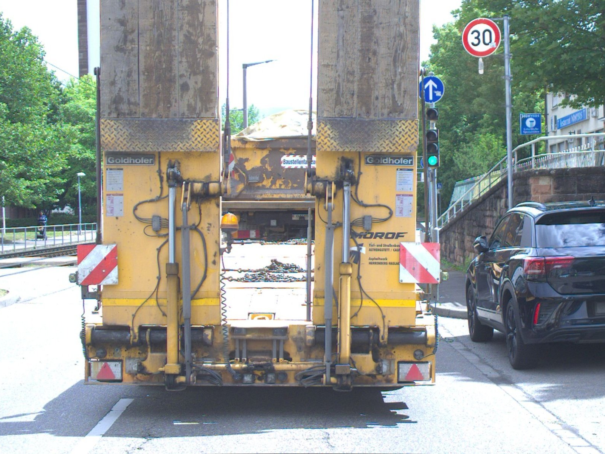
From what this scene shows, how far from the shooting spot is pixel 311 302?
9917 millimetres

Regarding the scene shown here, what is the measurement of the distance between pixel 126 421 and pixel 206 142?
210 cm

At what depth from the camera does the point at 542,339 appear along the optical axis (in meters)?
11.6

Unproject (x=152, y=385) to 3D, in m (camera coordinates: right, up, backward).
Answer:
(-1.07, -1.12, -9.25)

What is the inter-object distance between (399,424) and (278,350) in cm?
102

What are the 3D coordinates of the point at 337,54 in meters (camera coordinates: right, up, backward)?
(0.24, 1.17, -8.88)

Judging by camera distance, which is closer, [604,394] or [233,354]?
[233,354]

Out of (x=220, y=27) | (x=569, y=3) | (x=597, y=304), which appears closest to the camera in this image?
(x=220, y=27)

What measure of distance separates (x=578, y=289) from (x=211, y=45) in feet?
14.7

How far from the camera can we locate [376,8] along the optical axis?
887 centimetres

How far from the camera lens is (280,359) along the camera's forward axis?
30.8ft

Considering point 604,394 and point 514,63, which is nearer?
point 604,394

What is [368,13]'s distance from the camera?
8875 millimetres

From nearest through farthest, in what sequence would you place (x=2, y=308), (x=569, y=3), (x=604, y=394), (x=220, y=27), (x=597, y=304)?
(x=220, y=27)
(x=604, y=394)
(x=597, y=304)
(x=2, y=308)
(x=569, y=3)

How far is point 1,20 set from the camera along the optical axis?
205ft

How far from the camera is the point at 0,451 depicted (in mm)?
8244

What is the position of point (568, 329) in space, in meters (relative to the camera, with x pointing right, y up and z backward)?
(2.38, -0.91, -11.57)

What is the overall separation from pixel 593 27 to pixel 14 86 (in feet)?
139

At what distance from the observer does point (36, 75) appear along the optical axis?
63.6 metres

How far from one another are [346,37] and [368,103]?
0.48 meters

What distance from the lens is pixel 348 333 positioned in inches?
352

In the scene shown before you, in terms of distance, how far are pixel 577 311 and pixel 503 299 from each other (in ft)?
5.11
